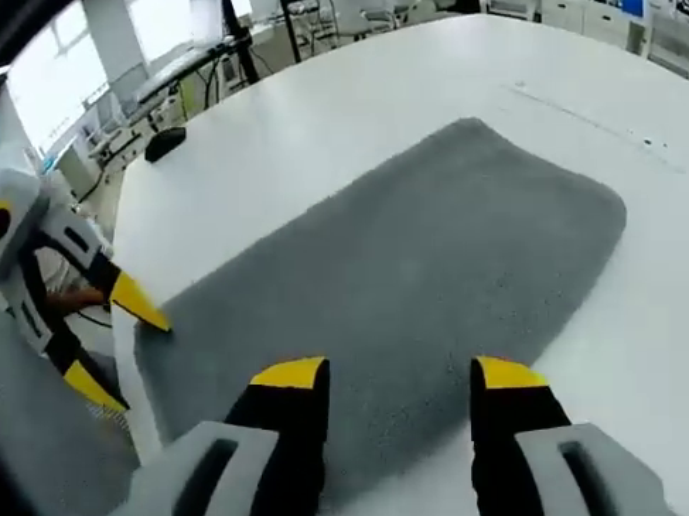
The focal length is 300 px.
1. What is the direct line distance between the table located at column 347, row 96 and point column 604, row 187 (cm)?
36.1 centimetres
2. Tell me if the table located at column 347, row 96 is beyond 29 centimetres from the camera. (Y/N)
Y
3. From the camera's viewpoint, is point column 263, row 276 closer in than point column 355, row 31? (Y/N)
Y
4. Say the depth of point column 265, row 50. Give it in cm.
186.1 centimetres
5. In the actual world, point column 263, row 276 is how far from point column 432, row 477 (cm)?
17.7 centimetres
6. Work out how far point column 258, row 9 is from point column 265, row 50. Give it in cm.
237.9 centimetres
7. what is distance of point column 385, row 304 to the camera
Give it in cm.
18.4 centimetres
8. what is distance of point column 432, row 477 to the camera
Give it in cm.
12.1 centimetres
